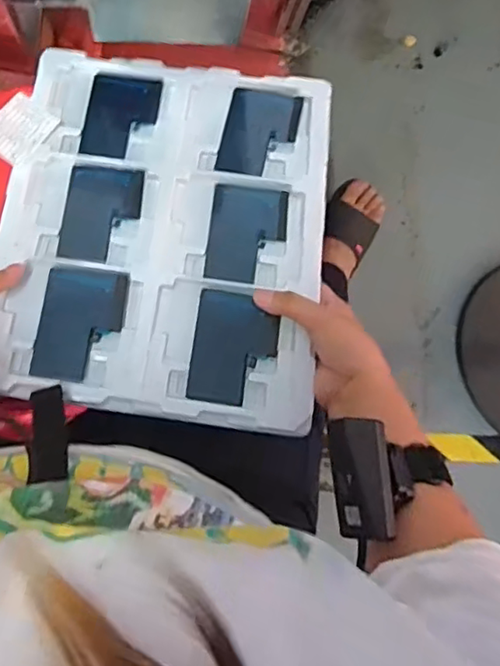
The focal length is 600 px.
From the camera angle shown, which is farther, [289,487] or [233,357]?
[289,487]

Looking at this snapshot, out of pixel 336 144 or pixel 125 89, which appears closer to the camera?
pixel 125 89

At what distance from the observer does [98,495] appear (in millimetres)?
336

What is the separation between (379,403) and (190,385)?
143mm

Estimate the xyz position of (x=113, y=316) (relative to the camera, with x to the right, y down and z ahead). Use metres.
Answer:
(-0.115, -0.015, 0.499)

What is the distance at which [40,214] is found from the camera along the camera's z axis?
1.655ft

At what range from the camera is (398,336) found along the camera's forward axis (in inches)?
43.90

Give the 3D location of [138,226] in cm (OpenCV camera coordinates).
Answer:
(-9.9, -9.5, 51.7)

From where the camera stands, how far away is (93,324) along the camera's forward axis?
0.494 metres

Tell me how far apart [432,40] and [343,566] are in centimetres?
115.6

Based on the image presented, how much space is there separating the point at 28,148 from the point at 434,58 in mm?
943

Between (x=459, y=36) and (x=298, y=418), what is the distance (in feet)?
3.363

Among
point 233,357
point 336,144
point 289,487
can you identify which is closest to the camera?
point 233,357

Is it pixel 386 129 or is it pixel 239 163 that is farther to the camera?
pixel 386 129

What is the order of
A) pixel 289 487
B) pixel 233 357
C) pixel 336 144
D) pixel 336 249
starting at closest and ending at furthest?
pixel 233 357 < pixel 289 487 < pixel 336 249 < pixel 336 144

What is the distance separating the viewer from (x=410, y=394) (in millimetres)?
1116

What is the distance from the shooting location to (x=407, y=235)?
1.116 m

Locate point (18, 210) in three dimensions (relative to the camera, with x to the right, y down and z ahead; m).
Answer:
(-0.204, -0.107, 0.498)

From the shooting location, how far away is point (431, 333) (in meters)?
1.117

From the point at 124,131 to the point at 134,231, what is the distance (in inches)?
3.98

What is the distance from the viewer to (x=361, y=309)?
44.23 inches

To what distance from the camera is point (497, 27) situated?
120.0cm

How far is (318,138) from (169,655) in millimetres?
441
